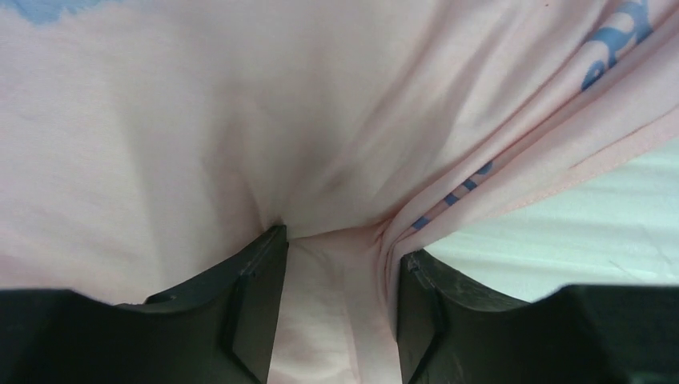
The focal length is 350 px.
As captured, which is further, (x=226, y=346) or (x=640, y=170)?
(x=640, y=170)

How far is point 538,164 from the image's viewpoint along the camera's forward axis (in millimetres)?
111

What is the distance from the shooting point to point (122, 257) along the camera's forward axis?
145mm

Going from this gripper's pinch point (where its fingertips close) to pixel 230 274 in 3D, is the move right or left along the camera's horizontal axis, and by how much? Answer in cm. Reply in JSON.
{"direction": "left", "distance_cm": 2.6}

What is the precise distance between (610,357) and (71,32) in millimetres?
160

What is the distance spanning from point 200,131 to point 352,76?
0.192 ft

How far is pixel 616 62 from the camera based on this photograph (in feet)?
0.35

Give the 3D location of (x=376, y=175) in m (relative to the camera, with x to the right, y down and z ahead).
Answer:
(0.014, -0.007, 0.125)

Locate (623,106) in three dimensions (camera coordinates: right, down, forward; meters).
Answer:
(0.087, -0.027, 0.104)

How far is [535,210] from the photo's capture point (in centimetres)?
12.7

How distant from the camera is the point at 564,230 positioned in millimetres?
131

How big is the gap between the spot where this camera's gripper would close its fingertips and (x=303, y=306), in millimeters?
32

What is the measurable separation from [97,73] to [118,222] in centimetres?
5.7

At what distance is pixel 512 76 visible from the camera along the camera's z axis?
0.358ft

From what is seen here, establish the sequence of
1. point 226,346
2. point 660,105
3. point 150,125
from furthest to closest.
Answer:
point 150,125
point 660,105
point 226,346

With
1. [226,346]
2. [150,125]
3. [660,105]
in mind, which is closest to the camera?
[226,346]

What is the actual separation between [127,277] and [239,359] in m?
0.10

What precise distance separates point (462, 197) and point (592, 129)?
1.73 inches

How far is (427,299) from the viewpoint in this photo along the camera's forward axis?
0.07 meters

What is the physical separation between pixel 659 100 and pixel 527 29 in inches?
1.77

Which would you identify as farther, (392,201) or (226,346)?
(392,201)

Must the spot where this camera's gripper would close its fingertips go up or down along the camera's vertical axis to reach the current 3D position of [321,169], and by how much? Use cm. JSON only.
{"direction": "up", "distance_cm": 2.7}

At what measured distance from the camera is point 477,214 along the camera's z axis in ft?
0.39

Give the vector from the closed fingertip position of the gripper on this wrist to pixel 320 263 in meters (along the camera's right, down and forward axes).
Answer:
(-0.005, 0.010, -0.010)

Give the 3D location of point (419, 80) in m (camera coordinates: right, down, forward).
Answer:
(0.026, -0.037, 0.112)

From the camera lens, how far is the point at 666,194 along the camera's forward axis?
0.405 ft
